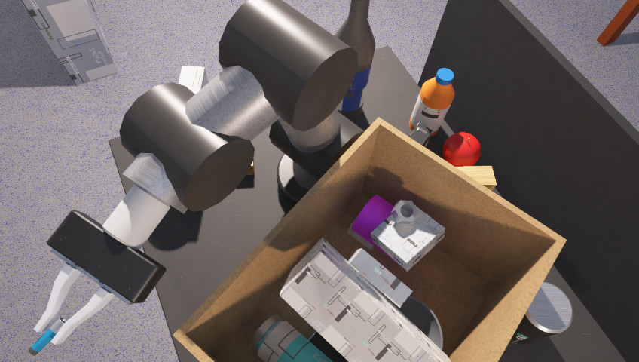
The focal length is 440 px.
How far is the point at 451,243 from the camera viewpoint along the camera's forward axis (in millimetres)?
752

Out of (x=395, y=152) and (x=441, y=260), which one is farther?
(x=441, y=260)

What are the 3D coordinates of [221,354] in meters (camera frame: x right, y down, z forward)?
(-0.152, 0.270, 0.691)

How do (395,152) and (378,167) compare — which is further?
(378,167)

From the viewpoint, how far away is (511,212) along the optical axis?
23.40 inches

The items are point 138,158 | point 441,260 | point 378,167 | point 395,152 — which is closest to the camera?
point 138,158

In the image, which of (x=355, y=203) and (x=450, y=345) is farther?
(x=355, y=203)

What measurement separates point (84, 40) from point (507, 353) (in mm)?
1823

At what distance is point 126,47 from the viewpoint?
203.9cm

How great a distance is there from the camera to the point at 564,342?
72.8 centimetres

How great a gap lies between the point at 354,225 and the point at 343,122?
0.166m

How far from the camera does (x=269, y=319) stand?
2.171ft

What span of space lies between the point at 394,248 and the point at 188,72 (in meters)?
0.445

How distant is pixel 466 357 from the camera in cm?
59.4

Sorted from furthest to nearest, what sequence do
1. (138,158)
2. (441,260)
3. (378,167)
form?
(441,260), (378,167), (138,158)

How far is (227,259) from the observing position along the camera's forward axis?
0.769 metres

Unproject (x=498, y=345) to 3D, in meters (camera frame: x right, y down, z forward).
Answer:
(0.205, 0.187, 0.508)

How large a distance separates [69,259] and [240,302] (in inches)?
8.58

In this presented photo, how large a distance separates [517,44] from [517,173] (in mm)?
297

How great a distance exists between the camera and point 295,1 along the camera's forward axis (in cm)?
224.0

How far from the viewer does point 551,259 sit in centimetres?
56.2

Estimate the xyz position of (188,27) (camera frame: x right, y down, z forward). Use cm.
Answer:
(-62.7, -73.1, 211.9)

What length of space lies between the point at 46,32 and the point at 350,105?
140.8cm
